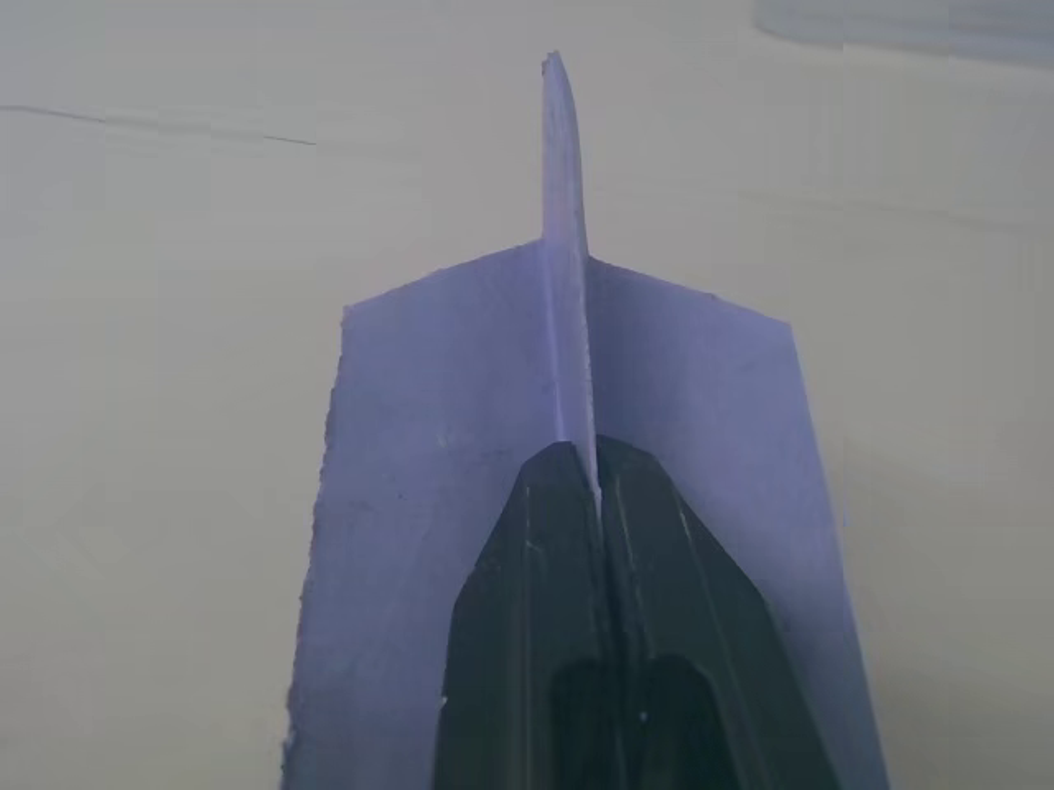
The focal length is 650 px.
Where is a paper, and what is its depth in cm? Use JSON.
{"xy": [463, 374], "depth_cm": 11.8}
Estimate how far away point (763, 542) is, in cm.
10.3
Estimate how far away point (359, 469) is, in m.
0.114
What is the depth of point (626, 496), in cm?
7.5
